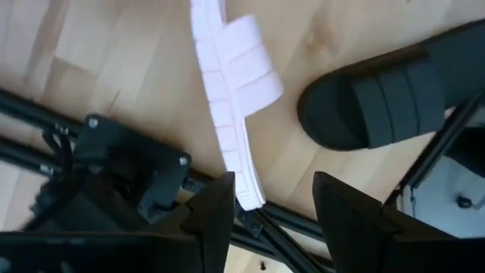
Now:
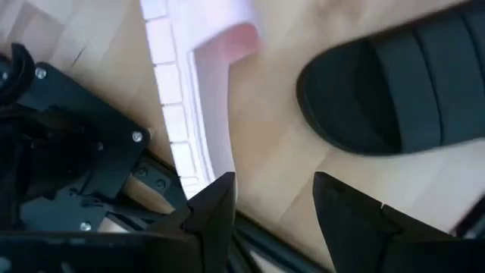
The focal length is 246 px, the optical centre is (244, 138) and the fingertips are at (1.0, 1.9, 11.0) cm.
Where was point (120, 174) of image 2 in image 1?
[173, 189]
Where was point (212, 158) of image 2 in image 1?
[256, 177]
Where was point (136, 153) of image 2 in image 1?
[183, 172]
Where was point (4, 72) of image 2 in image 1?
[55, 124]
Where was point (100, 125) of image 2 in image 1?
[151, 156]
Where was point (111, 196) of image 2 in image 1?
[168, 206]
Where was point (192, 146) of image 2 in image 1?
[245, 174]
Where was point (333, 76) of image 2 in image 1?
[325, 102]
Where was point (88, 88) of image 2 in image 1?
[129, 126]
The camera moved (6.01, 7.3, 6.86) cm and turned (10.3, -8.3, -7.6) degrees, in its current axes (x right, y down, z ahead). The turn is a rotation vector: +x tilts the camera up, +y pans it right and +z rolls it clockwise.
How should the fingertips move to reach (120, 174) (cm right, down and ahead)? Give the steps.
In image 1: (173, 189)
Lens distortion: small
Without the rotation = (173, 189) rotated by (-10.3, 8.3, 7.6) degrees = (199, 227)
Parallax in x = 199 − 120 = 79 px
Pixels from centre = 199 − 244 = -45 px
Depth = (focal length × move right − pixels from centre × move ahead) ÷ parallax = (246 × 6.01 − (-45) × 6.86) ÷ 79 = (1478.46 − (-308.7)) ÷ 79 = 1787.16 ÷ 79 = 22.6 cm
Right of the camera = (x − centre x) × depth ÷ focal length = (120 − 244) × 22.6 ÷ 246 = -11.4 cm
Down from the camera = (y − centre y) × depth ÷ focal length = (174 − 138) × 22.6 ÷ 246 = 3.3 cm
From the fingertips = (right, down, depth) − fingertips = (-11.4, 3.3, 22.6) − (1.0, 1.9, 11.0) = (-12.4, 1.4, 11.6) cm
Between the fingers? no
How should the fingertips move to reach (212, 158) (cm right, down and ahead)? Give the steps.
In image 1: (256, 177)
Lens distortion: small
Without the rotation = (256, 177) rotated by (-10.3, 8.3, 7.6) degrees = (285, 229)
Parallax in x = 285 − 212 = 73 px
Pixels from centre = 285 − 244 = 41 px
Depth = (focal length × move right − pixels from centre × move ahead) ÷ parallax = (246 × 6.01 − 41 × 6.86) ÷ 73 = (1478.46 − 281.26) ÷ 73 = 1197.2 ÷ 73 = 16.4 cm
Right of the camera = (x − centre x) × depth ÷ focal length = (212 − 244) × 16.4 ÷ 246 = -2.1 cm
Down from the camera = (y − centre y) × depth ÷ focal length = (158 − 138) × 16.4 ÷ 246 = 1.3 cm
From the fingertips = (right, down, depth) − fingertips = (-2.1, 1.3, 16.4) − (1.0, 1.9, 11.0) = (-3.1, -0.6, 5.4) cm
Between the fingers? no
